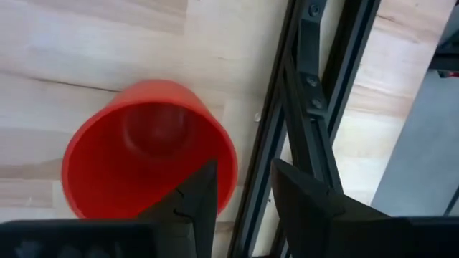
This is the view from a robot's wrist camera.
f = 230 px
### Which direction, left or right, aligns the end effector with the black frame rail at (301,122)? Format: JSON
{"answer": "right"}

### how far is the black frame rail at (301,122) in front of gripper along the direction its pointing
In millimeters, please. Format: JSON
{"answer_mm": 56}

